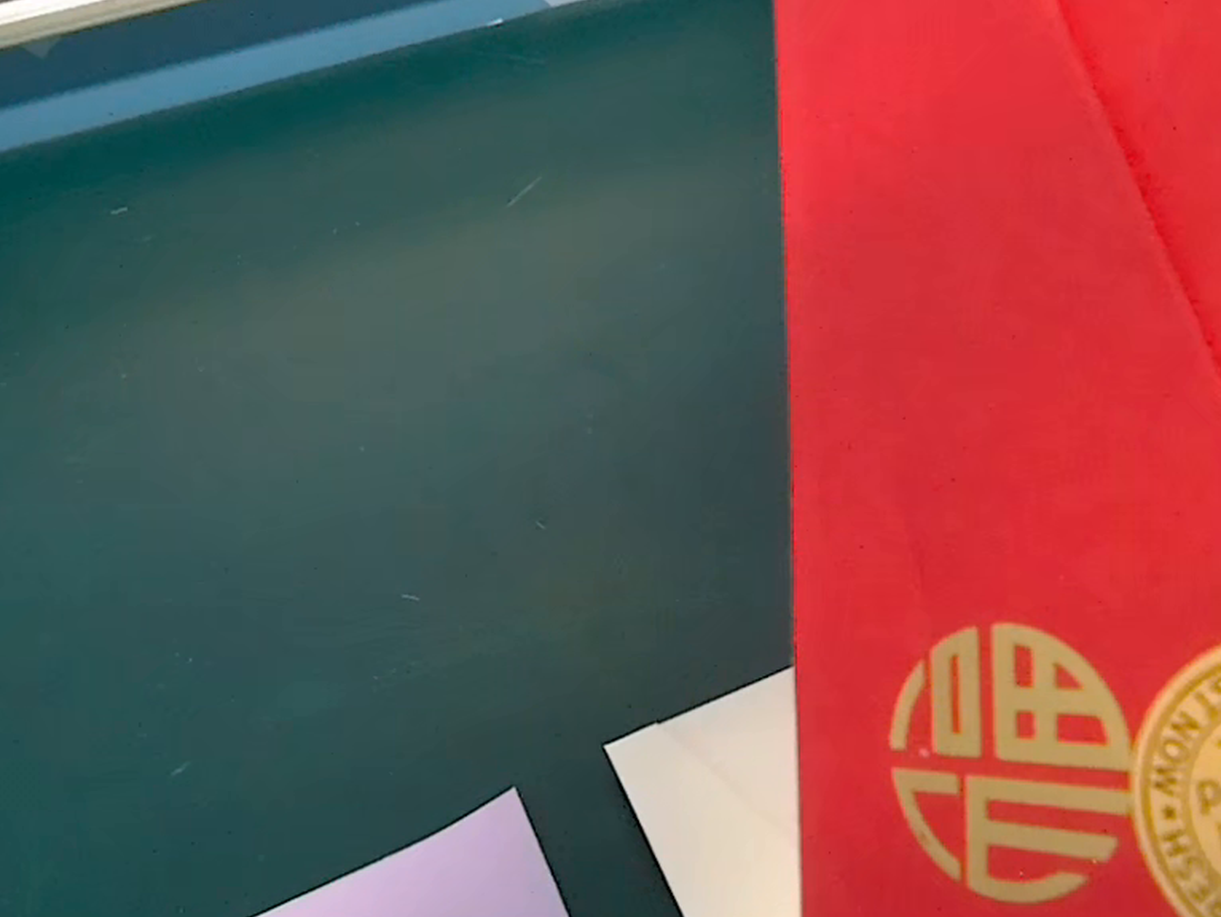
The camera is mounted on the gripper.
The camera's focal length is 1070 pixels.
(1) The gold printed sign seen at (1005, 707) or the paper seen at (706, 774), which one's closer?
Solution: gold printed sign
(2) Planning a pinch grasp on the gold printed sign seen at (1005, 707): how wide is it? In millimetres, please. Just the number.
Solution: 20
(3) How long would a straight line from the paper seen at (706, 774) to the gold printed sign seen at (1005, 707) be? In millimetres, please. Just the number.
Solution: 221
